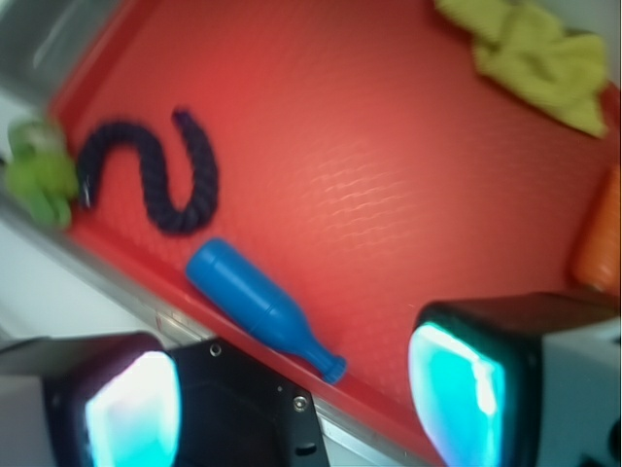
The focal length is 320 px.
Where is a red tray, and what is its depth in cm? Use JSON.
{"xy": [392, 184], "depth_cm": 20.3}
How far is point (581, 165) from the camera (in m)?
0.202
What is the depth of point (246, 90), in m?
0.210
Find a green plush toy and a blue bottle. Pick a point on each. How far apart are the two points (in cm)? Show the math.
Green plush toy: pixel (42, 179), depth ≈ 16.9 cm
Blue bottle: pixel (219, 271), depth ≈ 17.2 cm
Difference in the image plane ≈ 11.3 cm
Depth difference = 17.2 − 16.9 = 0.3 cm
Distance = √(difference in the image plane² + depth difference²) = √(11.3² + 0.3²) = 11.3 cm
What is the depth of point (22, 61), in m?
0.215
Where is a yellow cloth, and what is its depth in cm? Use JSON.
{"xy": [554, 68], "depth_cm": 19.5}
